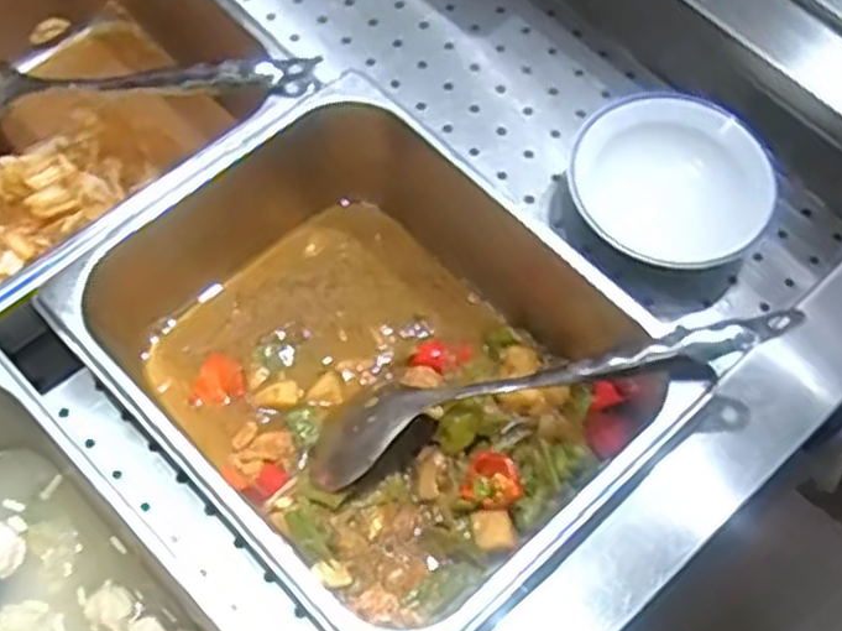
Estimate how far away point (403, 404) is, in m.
0.52
